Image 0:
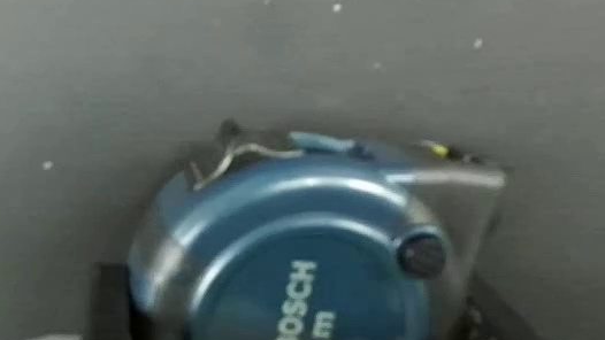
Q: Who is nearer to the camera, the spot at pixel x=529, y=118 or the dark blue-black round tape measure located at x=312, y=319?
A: the dark blue-black round tape measure located at x=312, y=319
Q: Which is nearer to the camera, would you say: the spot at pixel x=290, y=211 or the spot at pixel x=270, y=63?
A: the spot at pixel x=290, y=211
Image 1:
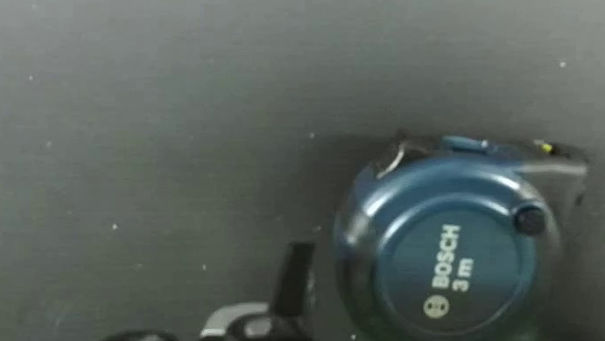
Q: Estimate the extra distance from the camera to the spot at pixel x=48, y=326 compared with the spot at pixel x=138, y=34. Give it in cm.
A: roughly 3.2 centimeters
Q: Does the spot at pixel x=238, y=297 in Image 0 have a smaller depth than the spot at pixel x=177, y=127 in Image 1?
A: yes
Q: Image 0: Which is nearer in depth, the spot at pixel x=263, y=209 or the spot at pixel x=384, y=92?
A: the spot at pixel x=263, y=209
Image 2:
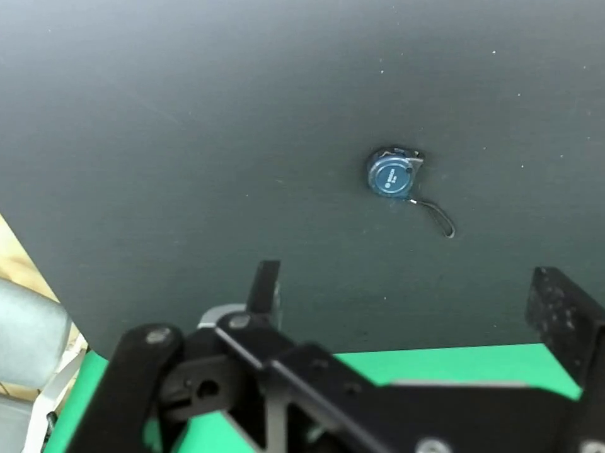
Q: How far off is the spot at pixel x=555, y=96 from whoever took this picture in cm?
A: roughly 51.7 centimeters
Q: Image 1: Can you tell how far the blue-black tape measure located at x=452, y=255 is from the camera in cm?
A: roughly 16.3 centimeters
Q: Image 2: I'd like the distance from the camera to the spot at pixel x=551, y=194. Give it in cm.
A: roughly 59.1 centimeters
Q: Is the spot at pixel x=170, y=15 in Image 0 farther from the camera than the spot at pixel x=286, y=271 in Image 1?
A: yes
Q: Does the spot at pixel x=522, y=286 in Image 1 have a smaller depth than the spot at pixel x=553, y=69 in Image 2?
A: yes
